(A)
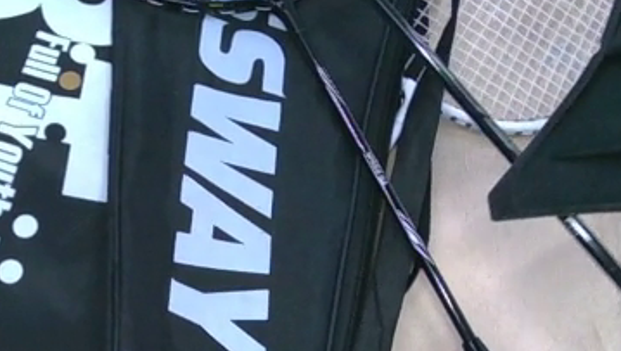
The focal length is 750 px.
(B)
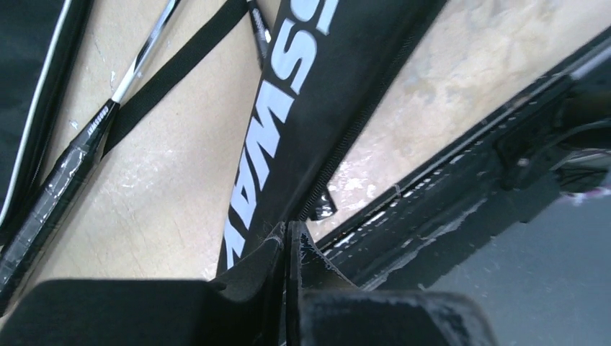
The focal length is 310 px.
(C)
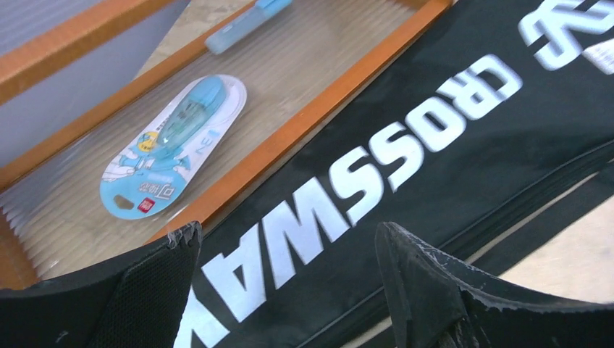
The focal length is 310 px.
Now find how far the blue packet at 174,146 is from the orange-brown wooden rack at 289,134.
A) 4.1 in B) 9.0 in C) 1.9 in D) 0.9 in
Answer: A)
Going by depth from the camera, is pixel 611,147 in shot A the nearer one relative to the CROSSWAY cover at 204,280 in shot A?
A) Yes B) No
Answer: A)
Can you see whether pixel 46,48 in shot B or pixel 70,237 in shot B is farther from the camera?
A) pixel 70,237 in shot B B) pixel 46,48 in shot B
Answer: A)
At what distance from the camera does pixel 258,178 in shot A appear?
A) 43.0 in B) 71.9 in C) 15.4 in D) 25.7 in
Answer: C)
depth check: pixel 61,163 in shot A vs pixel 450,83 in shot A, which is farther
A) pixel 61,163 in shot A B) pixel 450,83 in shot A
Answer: B)
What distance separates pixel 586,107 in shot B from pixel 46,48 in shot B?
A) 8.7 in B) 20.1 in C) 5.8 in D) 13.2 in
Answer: B)
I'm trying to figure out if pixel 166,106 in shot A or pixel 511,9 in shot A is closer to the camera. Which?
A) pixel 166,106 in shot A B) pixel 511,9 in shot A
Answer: A)
